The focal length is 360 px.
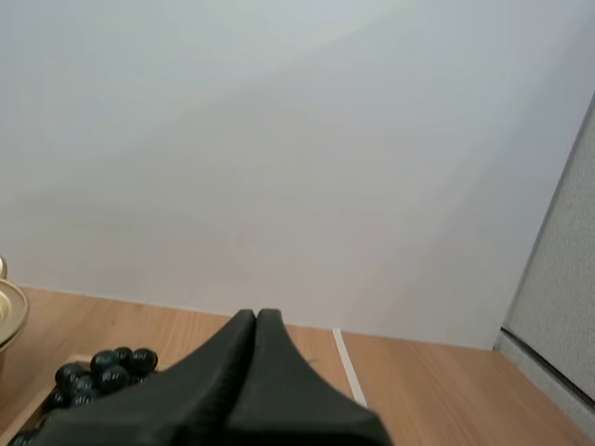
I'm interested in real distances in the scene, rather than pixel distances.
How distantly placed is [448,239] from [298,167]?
0.235 m

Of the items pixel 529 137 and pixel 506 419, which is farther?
pixel 529 137

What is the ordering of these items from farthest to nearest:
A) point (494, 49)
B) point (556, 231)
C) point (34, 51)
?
point (556, 231)
point (494, 49)
point (34, 51)

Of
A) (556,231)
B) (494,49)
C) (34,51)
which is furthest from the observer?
(556,231)

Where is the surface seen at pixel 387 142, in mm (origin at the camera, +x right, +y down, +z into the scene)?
(111, -107, 457)

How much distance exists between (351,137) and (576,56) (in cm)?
30.0

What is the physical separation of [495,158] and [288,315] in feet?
1.162

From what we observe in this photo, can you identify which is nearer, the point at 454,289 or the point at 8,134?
the point at 8,134

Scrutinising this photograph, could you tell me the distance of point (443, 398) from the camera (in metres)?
0.433

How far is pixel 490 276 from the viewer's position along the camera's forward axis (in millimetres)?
530

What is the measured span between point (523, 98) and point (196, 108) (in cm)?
41.0

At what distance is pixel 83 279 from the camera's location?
0.473 meters

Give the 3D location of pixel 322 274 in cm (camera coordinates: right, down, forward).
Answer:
(3.1, 6.7, 50.3)

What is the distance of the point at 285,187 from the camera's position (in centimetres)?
46.2

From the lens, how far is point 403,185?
47.5 centimetres

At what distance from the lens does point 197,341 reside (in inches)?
17.16

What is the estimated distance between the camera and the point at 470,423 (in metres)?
0.400

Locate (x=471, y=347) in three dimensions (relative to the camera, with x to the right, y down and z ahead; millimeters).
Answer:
(273, 193, 568)

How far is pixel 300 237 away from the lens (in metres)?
0.484

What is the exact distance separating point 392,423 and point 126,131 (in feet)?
1.451

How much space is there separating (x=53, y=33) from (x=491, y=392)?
67.4 cm

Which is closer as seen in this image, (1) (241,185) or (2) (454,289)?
(1) (241,185)

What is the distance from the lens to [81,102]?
1.344ft
